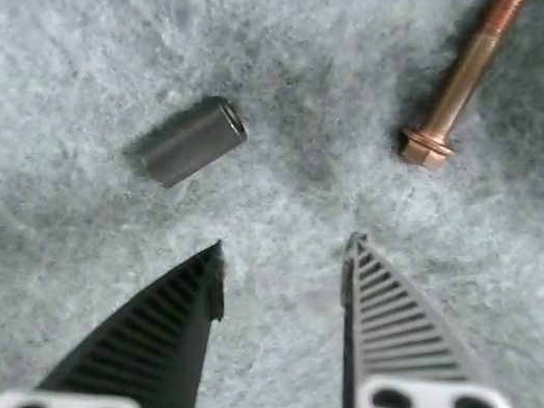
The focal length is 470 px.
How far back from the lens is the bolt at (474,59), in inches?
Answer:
~6.2in
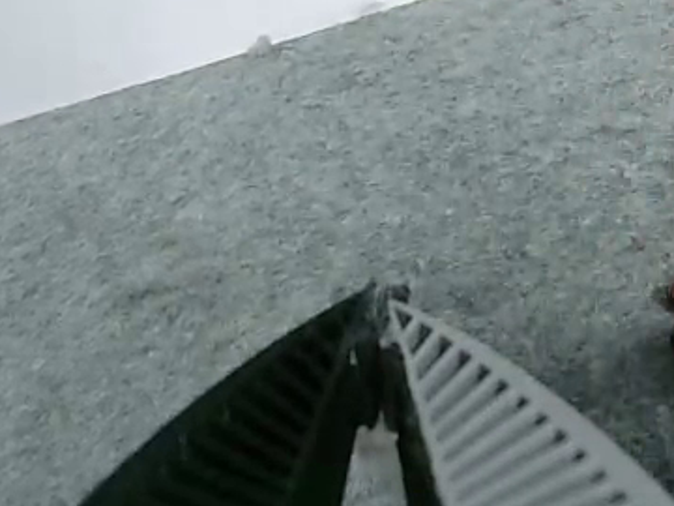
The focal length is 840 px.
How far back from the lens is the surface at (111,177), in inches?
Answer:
~14.9in
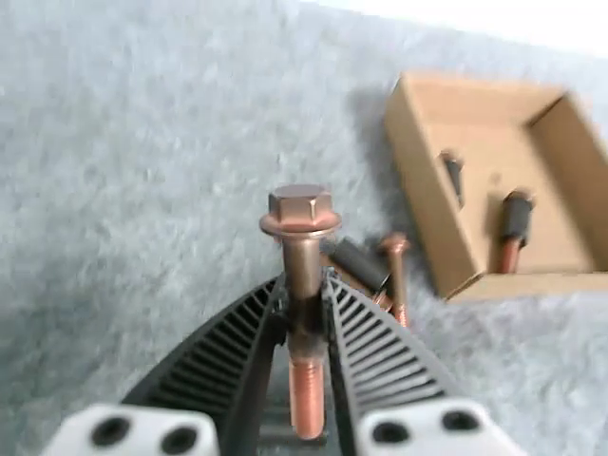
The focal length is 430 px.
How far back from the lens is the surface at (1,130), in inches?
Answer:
~9.3in
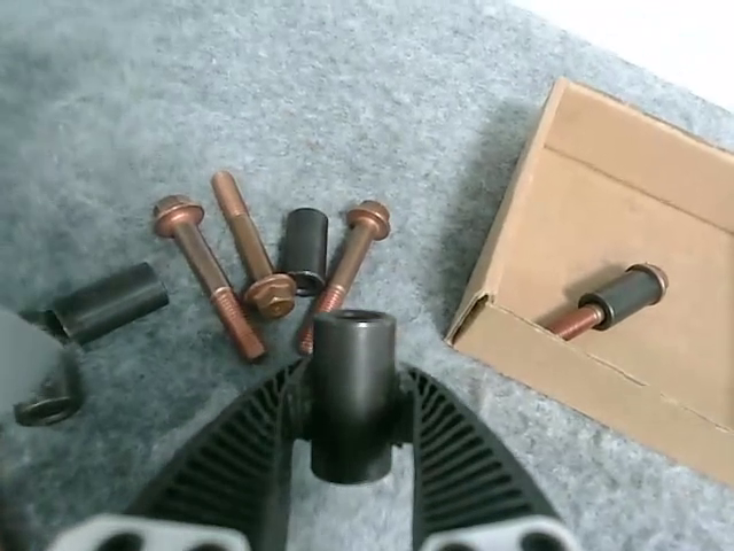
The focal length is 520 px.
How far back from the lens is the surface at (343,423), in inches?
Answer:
~4.5in
